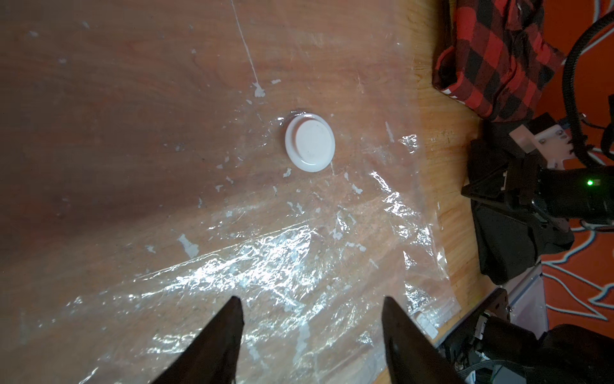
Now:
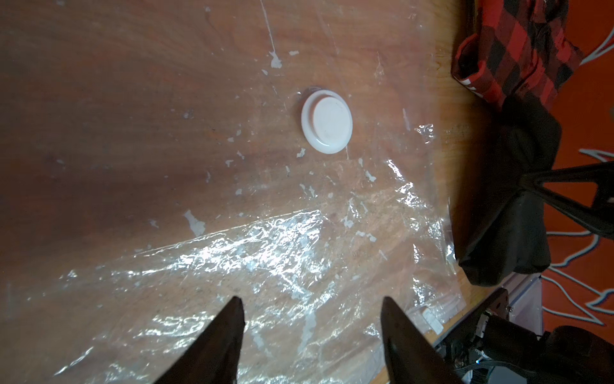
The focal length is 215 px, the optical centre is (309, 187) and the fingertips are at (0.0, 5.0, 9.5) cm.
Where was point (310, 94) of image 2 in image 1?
[293, 118]
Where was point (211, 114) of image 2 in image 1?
[200, 145]
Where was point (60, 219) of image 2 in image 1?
[67, 251]
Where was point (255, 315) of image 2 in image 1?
[249, 329]
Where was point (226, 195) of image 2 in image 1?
[218, 218]
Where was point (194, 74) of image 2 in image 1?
[183, 111]
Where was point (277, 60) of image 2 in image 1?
[260, 90]
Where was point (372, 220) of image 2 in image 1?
[360, 231]
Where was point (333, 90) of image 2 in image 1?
[314, 112]
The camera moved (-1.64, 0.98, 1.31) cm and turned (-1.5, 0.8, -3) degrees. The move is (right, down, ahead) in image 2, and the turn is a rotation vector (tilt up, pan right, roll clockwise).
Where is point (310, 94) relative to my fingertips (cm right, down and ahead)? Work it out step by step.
In image 1: (293, 118)
Lens distortion: small, but non-square pixels can throw off triangulation
Estimated depth ≈ 20.4 cm
Right of the camera ≈ 0.2 cm
Down from the camera ≈ -8.2 cm
Offset = (right, down, depth) − fingertips = (0.2, -8.2, 20.4) − (0.0, 5.0, 9.5) = (0.2, -13.2, 10.9) cm
Would the fingertips close on that exact spot? no
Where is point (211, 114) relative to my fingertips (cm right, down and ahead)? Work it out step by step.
In image 1: (200, 145)
Lens distortion: small, but non-square pixels can throw off triangulation
Estimated depth ≈ 16.2 cm
Right of the camera ≈ -7.4 cm
Down from the camera ≈ -5.1 cm
Offset = (right, down, depth) − fingertips = (-7.4, -5.1, 16.2) − (0.0, 5.0, 9.5) = (-7.4, -10.1, 6.7) cm
Would the fingertips close on that exact spot? no
